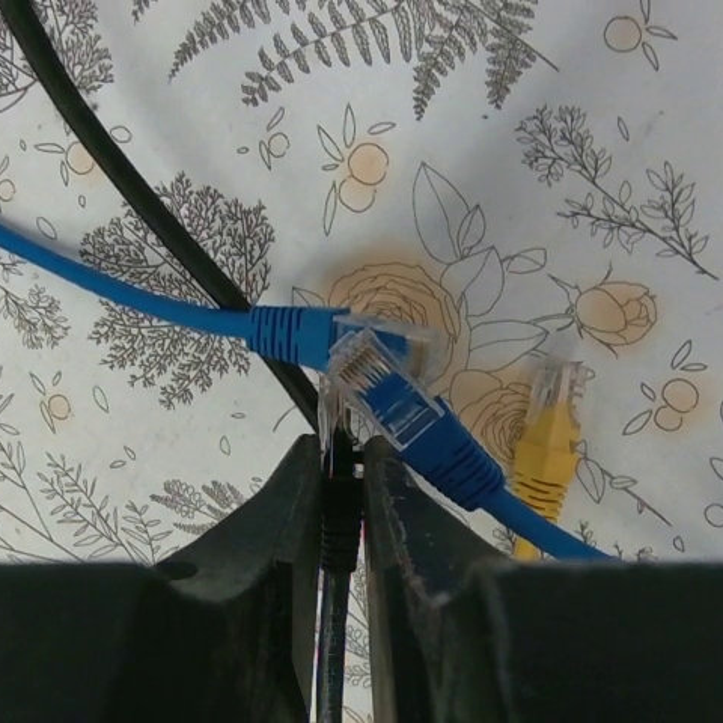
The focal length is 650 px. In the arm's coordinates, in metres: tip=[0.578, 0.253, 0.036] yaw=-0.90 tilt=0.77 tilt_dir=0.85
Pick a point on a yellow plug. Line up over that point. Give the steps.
Yellow plug: pixel (546, 458)
Spot straight below the gripper: (343, 449)
Gap right in the picture: about 0.047 m
Gap up in the picture: about -0.004 m
Picture right, in the arm's axes = (cos(yaw), sin(yaw)) = (cos(-0.90), sin(-0.90)) = (0.622, -0.783)
Picture up, in the arm's axes = (-sin(yaw), cos(yaw)) = (0.783, 0.622)
Move = gap right * picture right + gap up * picture up = 0.047 * (0.622, -0.783) + (-0.004) * (0.783, 0.622) = (0.026, -0.039) m
New position = tip + move = (0.578, 0.253) + (0.026, -0.039) = (0.604, 0.214) m
Length of the move = sqrt(0.026^2 + (-0.039)^2) = 0.047 m
Already lined up (within 0.02 m)? 0.047 >= 0.02, so no
